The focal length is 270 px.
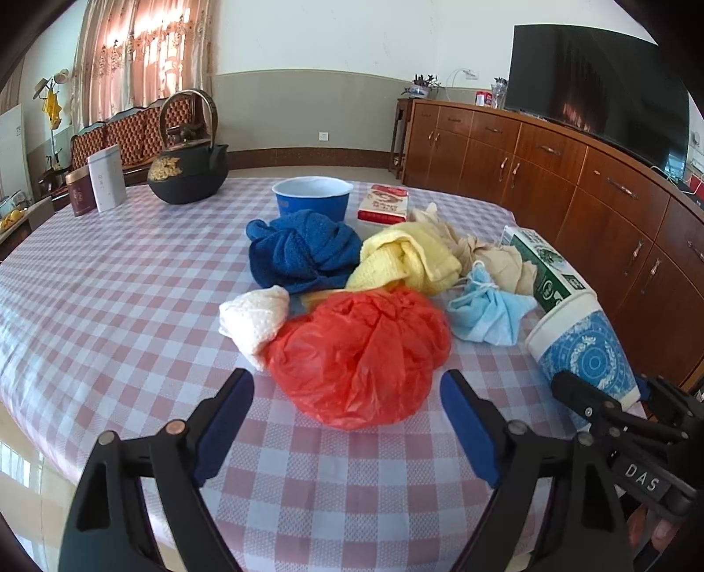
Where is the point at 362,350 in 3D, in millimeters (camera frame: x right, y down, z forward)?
(8, 22, 117)

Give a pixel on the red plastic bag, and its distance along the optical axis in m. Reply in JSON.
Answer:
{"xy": [361, 357], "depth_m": 0.114}

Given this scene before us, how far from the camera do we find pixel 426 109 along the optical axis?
1.536 m

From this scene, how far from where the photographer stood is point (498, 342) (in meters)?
0.169

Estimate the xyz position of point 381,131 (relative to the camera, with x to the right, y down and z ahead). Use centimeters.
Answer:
(36.7, -163.5, 223.3)

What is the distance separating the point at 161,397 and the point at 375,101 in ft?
8.926

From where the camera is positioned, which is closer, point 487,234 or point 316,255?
point 316,255

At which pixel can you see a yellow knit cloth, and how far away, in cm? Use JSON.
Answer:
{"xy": [405, 260], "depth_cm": 17.3}

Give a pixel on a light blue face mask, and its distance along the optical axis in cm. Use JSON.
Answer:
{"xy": [489, 313], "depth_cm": 16.8}

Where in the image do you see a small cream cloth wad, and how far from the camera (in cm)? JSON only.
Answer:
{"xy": [255, 317], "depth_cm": 13.2}

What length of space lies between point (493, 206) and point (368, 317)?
0.481 metres

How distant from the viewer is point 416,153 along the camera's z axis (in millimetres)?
1795

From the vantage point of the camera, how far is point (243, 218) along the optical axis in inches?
12.55

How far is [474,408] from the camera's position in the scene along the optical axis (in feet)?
0.263

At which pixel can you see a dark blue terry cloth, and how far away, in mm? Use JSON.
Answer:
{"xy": [304, 251], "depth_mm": 201}

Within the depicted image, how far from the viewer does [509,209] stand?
1037 millimetres

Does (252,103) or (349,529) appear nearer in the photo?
(349,529)

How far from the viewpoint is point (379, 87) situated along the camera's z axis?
75.41 inches

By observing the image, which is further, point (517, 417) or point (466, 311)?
point (466, 311)

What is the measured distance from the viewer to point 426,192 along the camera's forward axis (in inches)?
18.19

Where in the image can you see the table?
(110, 308)

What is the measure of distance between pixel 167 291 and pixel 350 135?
8.437 ft

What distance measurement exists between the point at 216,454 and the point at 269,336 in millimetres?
66
